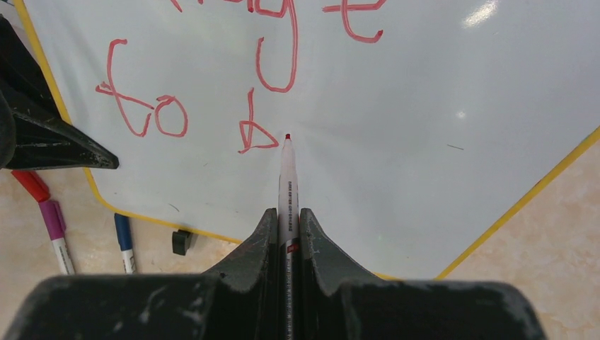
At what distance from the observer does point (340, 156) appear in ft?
0.71

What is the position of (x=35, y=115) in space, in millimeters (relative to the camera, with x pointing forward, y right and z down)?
(218, -192, -41)

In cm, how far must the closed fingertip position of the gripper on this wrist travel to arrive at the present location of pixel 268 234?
5.0

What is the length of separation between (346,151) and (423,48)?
0.262 ft

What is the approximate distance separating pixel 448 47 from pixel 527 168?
104mm

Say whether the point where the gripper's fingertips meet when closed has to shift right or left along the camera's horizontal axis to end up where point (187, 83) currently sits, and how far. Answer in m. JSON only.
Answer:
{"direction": "left", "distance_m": 0.069}

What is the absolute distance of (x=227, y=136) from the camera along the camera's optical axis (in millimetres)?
220

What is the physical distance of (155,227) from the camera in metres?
0.33

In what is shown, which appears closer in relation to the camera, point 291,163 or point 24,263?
point 291,163

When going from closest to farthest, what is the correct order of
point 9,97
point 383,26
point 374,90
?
point 383,26 < point 374,90 < point 9,97

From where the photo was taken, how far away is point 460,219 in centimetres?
24.0

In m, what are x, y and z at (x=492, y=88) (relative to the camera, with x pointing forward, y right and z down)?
(0.168, 0.107, -0.046)

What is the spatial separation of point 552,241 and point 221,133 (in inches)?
15.28

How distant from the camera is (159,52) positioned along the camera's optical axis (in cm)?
18.4

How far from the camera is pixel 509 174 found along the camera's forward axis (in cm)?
20.4

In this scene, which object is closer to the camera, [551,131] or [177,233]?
[551,131]

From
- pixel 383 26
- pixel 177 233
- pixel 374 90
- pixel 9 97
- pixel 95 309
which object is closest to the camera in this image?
pixel 95 309

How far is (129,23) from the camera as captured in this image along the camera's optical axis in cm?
17.5

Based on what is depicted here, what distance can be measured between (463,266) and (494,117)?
226 mm

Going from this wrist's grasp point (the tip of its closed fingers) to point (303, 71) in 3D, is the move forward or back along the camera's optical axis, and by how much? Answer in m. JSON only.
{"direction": "forward", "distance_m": 0.029}

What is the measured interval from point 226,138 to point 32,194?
0.809 feet

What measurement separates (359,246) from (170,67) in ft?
0.70

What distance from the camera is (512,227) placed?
348 millimetres

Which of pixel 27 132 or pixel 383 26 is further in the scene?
pixel 27 132

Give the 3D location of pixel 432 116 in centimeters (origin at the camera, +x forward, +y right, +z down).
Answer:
(18.5, 8.0, -3.4)

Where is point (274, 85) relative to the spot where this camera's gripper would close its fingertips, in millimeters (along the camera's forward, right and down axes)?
(38, -12, -73)

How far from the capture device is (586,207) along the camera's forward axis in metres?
0.35
